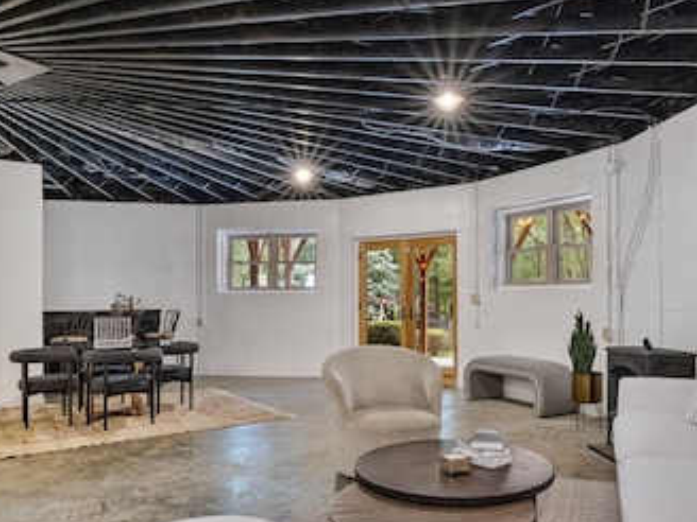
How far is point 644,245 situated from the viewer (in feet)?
16.2

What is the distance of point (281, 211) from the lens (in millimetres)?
8988

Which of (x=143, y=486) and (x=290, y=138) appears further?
(x=290, y=138)

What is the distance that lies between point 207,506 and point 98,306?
6150mm

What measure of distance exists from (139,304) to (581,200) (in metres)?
5.91

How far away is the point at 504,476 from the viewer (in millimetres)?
2352

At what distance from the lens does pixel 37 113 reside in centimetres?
537

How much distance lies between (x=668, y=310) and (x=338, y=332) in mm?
4848

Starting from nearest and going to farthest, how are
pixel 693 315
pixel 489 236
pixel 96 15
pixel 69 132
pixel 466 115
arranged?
pixel 96 15
pixel 693 315
pixel 466 115
pixel 69 132
pixel 489 236

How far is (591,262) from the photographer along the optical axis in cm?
583

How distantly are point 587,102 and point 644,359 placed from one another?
2066 mm

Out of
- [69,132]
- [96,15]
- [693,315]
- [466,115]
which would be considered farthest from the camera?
[69,132]

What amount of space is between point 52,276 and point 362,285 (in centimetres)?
418

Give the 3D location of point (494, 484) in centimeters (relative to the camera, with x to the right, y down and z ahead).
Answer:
(56, 86, 224)

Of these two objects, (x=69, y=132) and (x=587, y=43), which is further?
(x=69, y=132)

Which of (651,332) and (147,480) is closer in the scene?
(147,480)

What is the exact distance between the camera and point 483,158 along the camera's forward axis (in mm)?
6642

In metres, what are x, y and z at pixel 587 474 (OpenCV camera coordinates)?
(1.53, 1.36, 3.68)

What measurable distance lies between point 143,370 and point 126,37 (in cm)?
339

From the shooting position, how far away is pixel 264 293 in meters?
9.02

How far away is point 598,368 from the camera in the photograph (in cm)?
555

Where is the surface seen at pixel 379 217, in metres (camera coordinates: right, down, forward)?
(0.45, -0.56, 8.36)

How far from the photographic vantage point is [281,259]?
9133mm
